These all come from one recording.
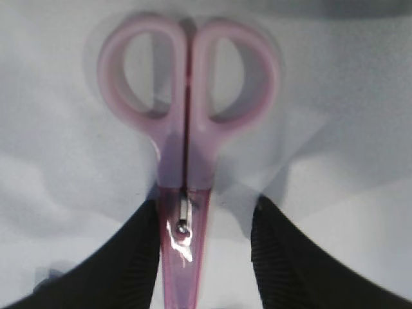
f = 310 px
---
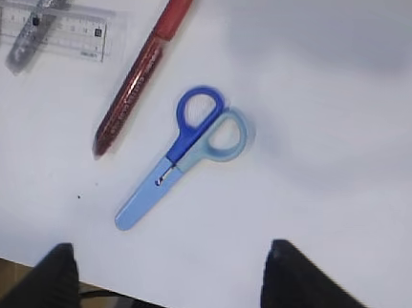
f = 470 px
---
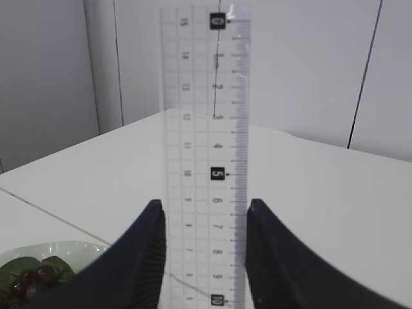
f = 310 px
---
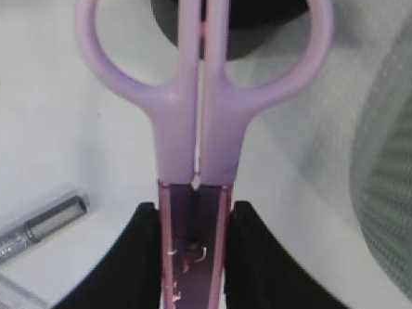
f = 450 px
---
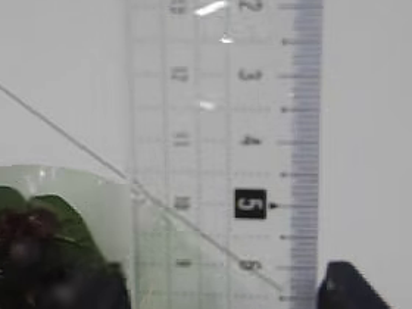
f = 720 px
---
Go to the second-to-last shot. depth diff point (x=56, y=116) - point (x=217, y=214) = 15.3 centimeters
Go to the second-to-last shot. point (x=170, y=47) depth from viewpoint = 26.5 centimeters
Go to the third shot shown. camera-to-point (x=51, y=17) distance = 102.9 centimeters
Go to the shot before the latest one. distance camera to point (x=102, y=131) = 26.6 centimeters
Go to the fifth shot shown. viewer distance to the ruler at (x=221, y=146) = 11.0 centimeters
